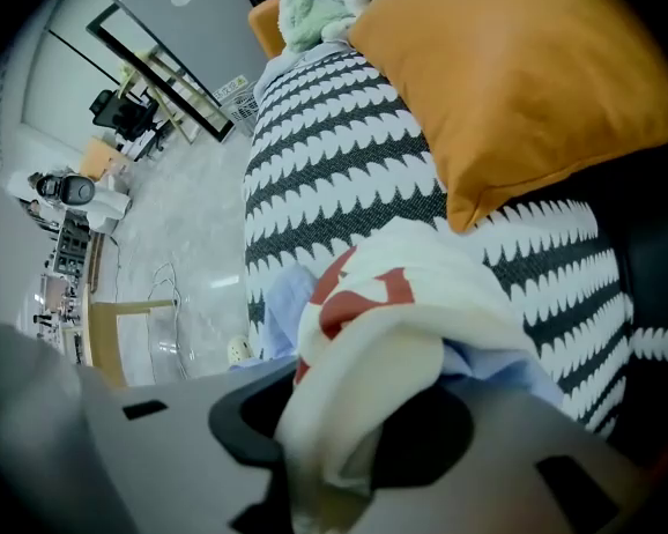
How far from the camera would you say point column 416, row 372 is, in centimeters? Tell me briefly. Point column 416, row 372 lies at roughly 6.5 centimeters from the camera.
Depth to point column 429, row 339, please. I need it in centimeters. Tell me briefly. The depth of point column 429, row 339 is 6.8 centimeters.
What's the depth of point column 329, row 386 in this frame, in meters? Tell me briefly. The distance between the lens and point column 329, row 386 is 0.062 meters.
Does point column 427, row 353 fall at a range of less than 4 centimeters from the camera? No
